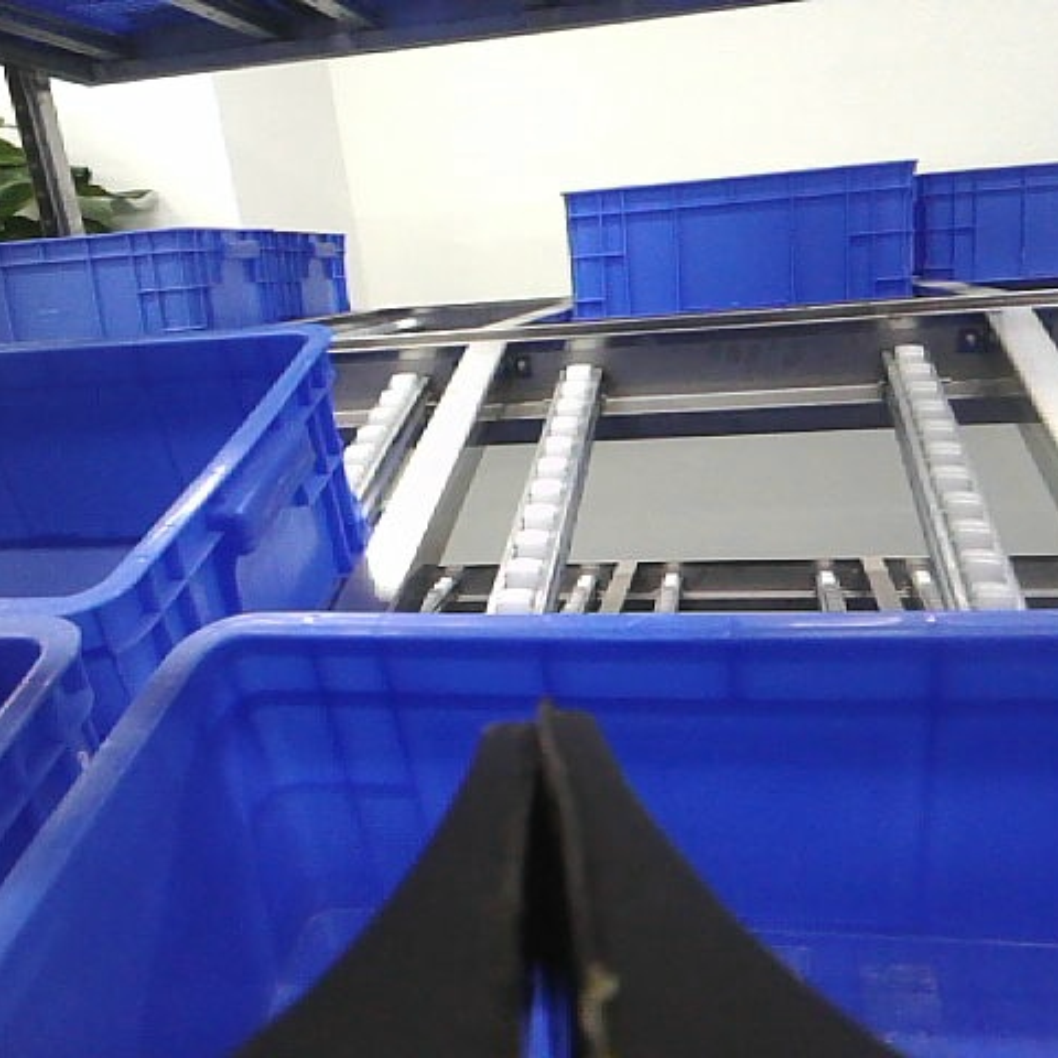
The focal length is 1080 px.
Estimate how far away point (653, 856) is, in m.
0.085
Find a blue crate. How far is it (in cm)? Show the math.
Location: (812, 236)
Edge pixels: (572, 256), (910, 228)
Size in pixels = √((910 - 572)² + (256 - 228)²) = 339 px
True size ≈ 42.6 cm
Depth = focal length × true size / size in pixels = 1080 × 42.6 / 339 = 135.7 cm
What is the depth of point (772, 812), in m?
0.430
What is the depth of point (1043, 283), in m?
1.670
